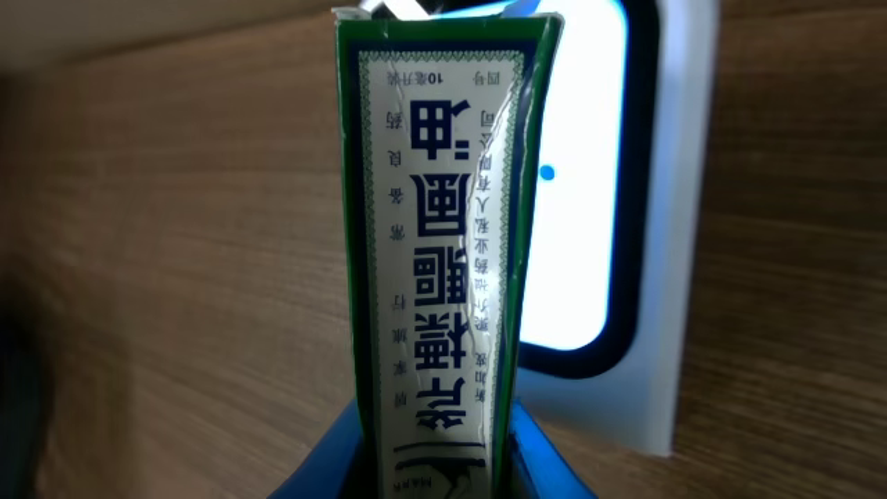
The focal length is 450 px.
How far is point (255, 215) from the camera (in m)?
0.273
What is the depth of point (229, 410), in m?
0.259
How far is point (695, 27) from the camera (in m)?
0.143
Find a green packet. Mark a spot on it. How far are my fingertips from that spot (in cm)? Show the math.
Where the fingertips would meet: pixel (438, 413), depth ≈ 9.5 cm
Green packet: pixel (441, 78), depth ≈ 5.9 cm
Forward = object depth - fingertip depth = 5.9 - 9.5 = -3.6 cm
Right of the fingertips ≈ 0.0 cm
Down from the fingertips ≈ -5.7 cm
Distance = √(forward² + right² + down²) = √((-3.6)² + 0.0² + (-5.7)²) = 6.7 cm
